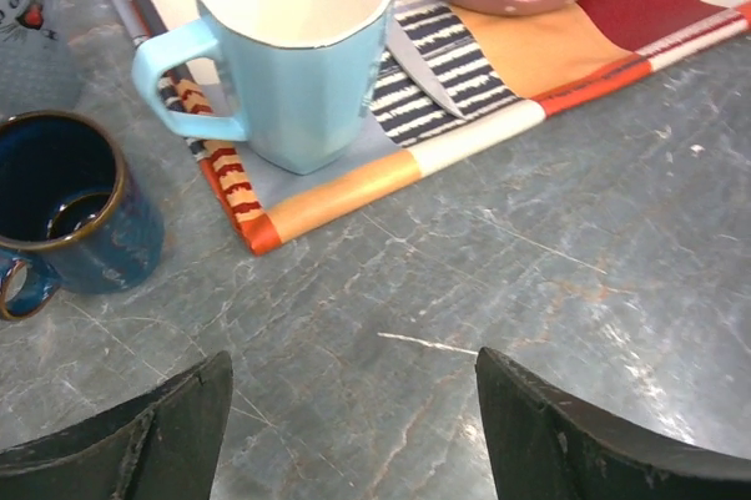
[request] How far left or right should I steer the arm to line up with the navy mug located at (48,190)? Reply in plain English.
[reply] That's 14.9 cm to the left.
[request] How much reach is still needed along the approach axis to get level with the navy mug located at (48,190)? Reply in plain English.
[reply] Estimated 11.1 cm.
